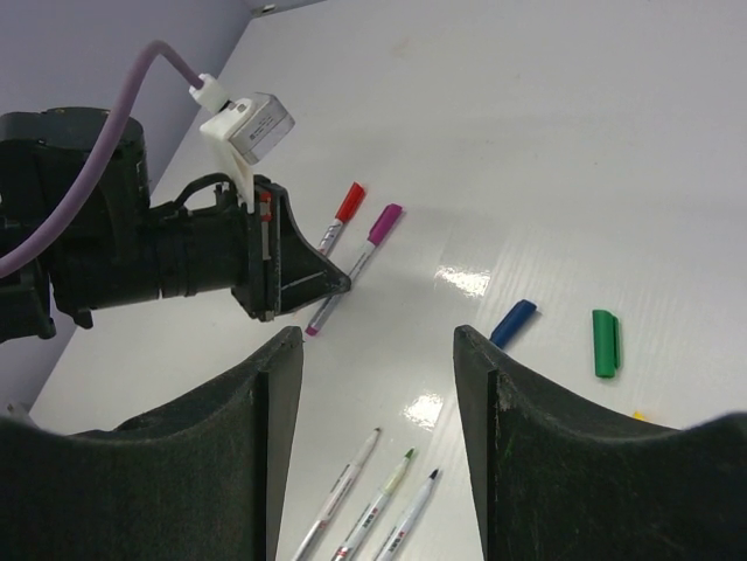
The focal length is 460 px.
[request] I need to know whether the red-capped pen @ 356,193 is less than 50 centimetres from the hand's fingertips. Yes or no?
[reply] Yes.
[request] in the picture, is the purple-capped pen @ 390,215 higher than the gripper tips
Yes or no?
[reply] Yes.
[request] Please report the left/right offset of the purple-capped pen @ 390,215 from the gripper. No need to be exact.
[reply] Right 1 centimetre.
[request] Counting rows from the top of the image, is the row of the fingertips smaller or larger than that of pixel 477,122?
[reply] The row number is larger for the fingertips.
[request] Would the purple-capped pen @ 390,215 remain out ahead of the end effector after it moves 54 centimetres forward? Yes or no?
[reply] No.
